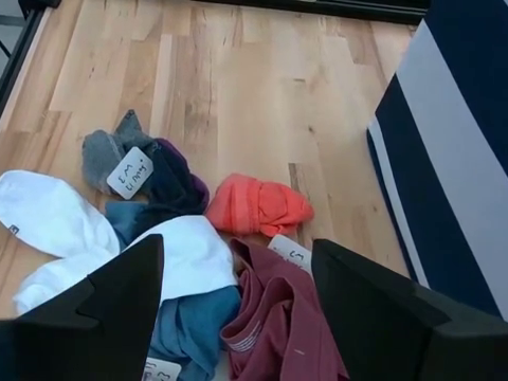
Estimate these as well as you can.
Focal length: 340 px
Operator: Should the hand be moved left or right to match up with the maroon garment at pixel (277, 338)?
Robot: right
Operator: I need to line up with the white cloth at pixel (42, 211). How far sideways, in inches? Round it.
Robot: left: 7 in
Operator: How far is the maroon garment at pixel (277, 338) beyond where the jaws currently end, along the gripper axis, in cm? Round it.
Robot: approx. 12 cm
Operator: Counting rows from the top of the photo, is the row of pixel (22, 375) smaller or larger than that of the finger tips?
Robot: larger
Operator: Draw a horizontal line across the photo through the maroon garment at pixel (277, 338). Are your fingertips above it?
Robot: yes
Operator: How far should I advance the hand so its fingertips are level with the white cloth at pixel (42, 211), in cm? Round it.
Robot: approx. 23 cm
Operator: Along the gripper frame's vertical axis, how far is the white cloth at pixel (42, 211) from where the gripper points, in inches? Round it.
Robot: down: 3 in
